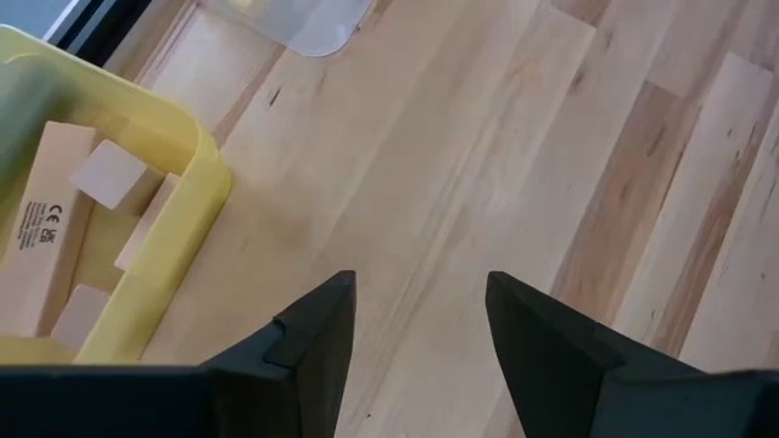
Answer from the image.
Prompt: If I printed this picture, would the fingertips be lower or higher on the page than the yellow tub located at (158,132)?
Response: lower

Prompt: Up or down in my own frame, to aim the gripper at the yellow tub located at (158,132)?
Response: up

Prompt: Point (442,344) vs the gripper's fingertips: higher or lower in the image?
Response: lower

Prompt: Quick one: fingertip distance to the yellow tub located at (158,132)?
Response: 214mm

